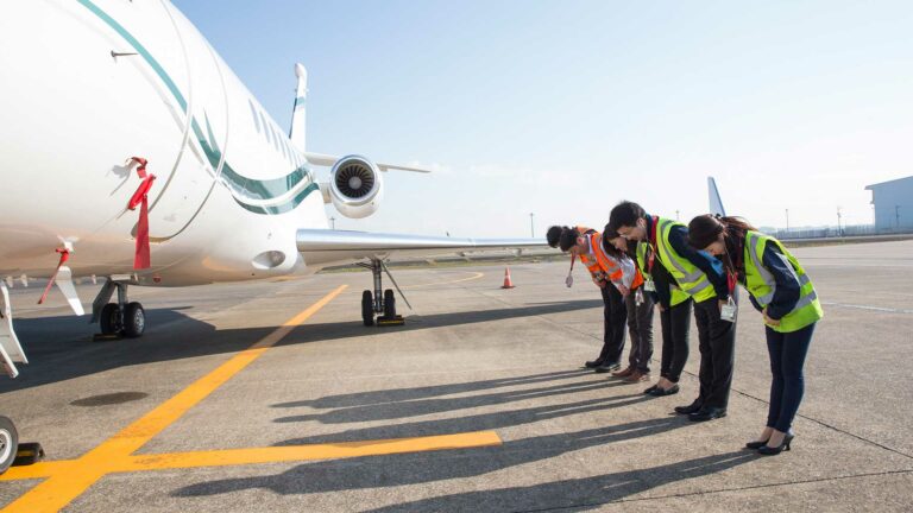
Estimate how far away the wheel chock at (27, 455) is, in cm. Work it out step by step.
Endpoints: (15, 455), (45, 455)
Actual size ≈ 20.0 cm
Size in the image = 45 - 15 = 30 px
Focal length ≈ 630 px
Depth = focal length · actual size / size in the image = 630 · 20.0 / 30 = 420.0 cm
